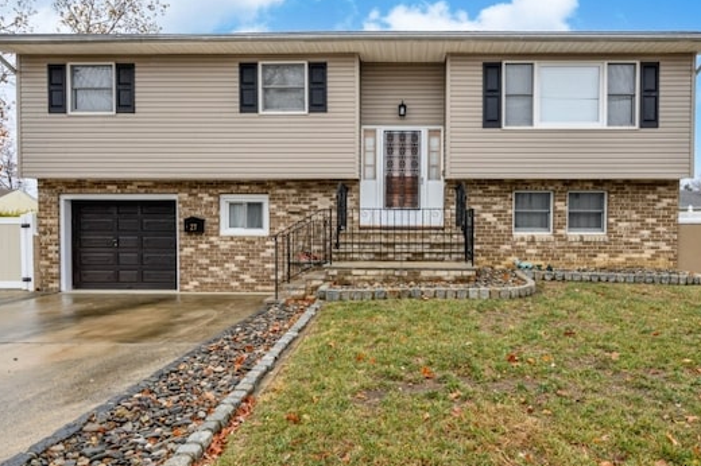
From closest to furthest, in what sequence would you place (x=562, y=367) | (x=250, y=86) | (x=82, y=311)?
(x=562, y=367), (x=82, y=311), (x=250, y=86)

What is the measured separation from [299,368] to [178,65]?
8.01 meters

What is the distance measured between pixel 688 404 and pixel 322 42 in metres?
8.40

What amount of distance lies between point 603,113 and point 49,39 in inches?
457

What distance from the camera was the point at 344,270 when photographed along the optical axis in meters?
8.62

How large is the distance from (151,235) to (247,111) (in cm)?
362

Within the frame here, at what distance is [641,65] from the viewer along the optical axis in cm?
992

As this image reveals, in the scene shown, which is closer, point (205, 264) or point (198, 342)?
point (198, 342)

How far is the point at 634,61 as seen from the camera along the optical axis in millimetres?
9929

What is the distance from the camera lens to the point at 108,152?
10331mm

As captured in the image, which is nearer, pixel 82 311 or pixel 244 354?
pixel 244 354

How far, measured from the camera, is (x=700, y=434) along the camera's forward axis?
11.3ft

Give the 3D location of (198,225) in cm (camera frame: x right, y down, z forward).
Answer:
(-337, -17, 1069)

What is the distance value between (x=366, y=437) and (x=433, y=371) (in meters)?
1.43

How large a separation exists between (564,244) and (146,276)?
30.9 feet

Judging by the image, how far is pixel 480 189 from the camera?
10569mm

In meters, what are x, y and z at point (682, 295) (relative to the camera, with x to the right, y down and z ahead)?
(5.63, 1.06, 8.15)

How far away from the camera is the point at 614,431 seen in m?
3.46

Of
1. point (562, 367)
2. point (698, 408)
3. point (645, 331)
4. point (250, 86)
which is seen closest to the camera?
point (698, 408)

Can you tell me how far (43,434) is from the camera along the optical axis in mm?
3823

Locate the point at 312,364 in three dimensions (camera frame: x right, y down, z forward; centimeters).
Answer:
(-39, 132, 491)

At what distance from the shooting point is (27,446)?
364cm
